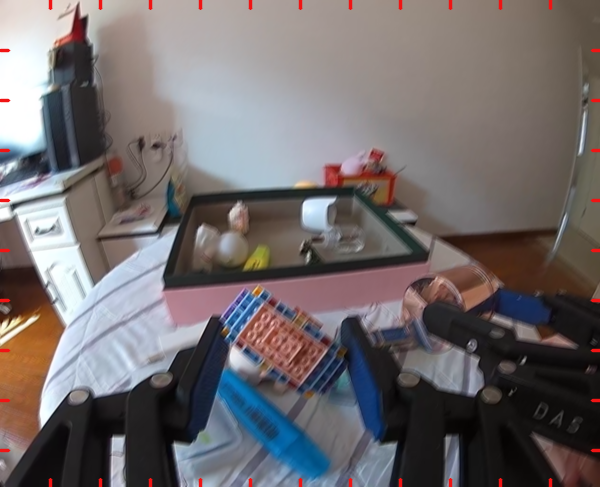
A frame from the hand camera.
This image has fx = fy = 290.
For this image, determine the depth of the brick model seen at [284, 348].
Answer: 3.3 in
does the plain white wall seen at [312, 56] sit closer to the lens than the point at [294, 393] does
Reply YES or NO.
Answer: NO
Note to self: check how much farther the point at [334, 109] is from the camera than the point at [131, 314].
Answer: 44.5 in
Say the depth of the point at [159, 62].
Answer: 43.2 in
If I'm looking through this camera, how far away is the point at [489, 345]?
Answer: 4.0 in
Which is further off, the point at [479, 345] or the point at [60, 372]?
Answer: The point at [60, 372]
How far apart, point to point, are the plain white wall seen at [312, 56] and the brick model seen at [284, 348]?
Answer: 60.3 in
